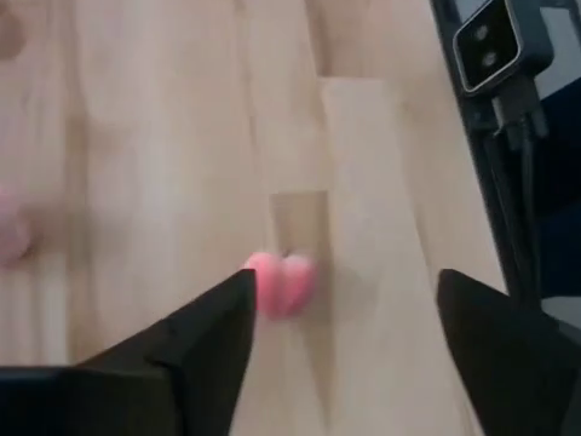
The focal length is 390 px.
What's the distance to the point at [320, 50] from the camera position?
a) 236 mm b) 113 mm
a
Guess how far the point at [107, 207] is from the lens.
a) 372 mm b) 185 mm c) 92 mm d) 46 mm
b
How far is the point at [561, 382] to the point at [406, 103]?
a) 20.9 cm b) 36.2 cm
a
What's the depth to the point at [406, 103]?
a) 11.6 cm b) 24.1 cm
b
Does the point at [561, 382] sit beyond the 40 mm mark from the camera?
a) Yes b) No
a
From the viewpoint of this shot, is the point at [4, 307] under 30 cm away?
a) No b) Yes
b
